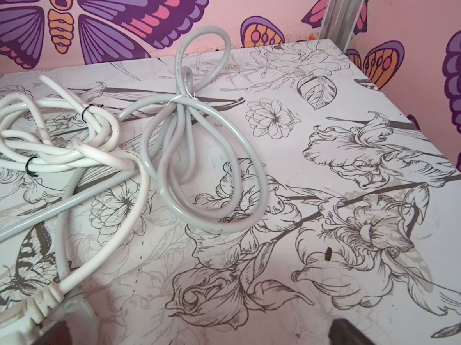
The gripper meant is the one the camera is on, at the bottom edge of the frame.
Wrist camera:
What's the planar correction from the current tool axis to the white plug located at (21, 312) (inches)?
4.0 inches to the left, 1.5 inches down
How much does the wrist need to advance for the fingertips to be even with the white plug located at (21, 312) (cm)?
approximately 3.9 centimeters
